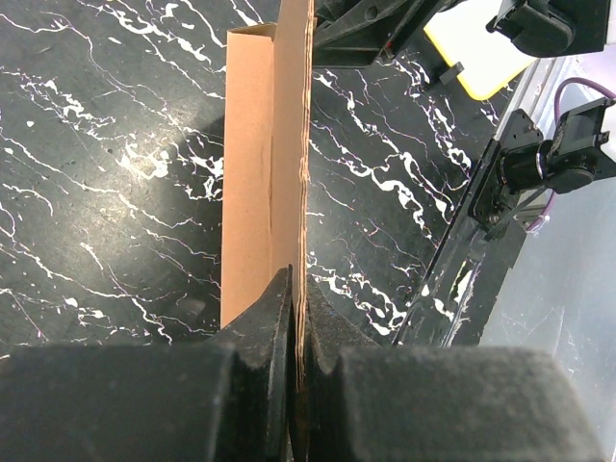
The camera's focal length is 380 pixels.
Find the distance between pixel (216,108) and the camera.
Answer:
365 millimeters
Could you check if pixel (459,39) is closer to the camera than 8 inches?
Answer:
nope
